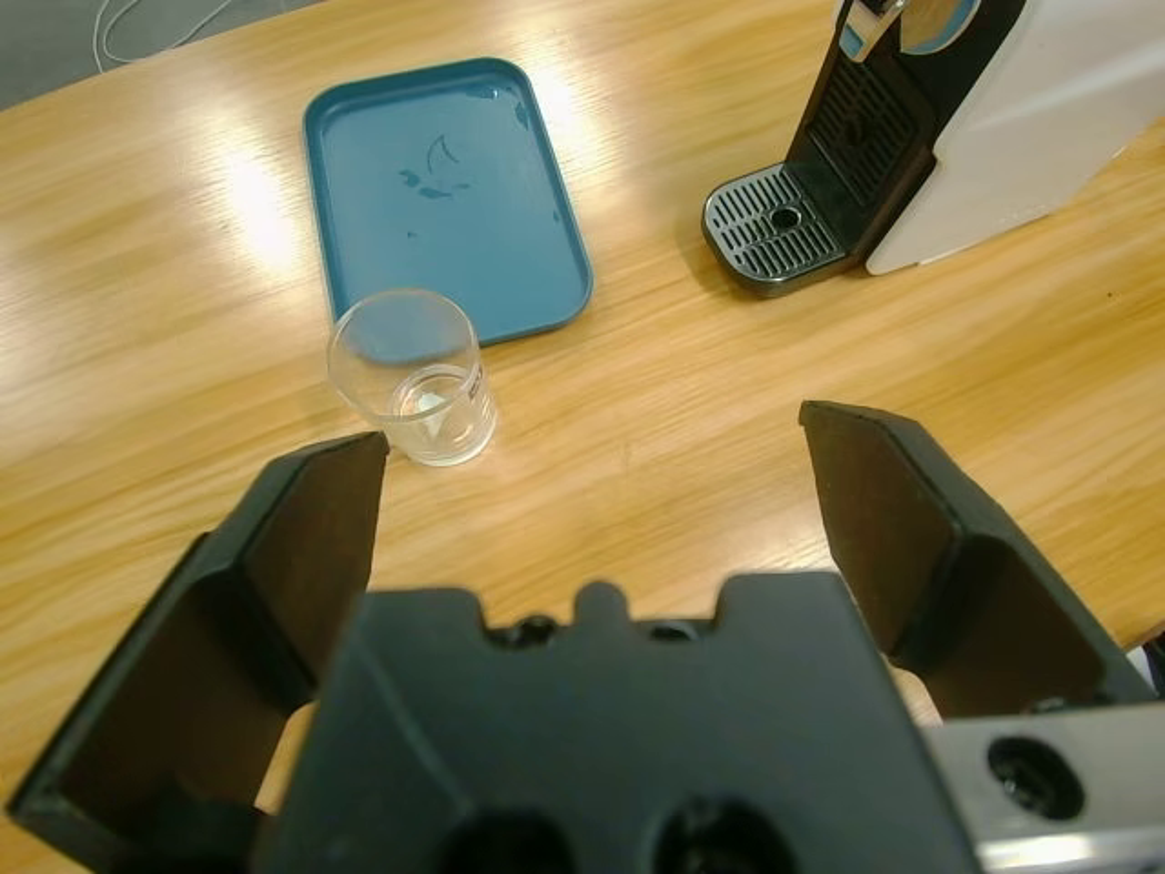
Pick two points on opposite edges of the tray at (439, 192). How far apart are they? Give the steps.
Physical size ≈ 17.2 cm
Edge pixels: (318, 232), (563, 185)
Size in the image = √((563 - 318)² + (232 - 185)²) = 249 px
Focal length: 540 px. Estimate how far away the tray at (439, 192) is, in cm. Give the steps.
Distance from the camera = focal length · physical size / size in the image = 540 · 17.2 / 249 = 37.3 cm
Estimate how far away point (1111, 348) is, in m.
0.365
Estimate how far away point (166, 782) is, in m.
0.061
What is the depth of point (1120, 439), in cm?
34.6
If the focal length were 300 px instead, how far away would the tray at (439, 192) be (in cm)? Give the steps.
Distance from the camera = focal length · physical size / size in the image = 300 · 17.2 / 249 = 20.7 cm
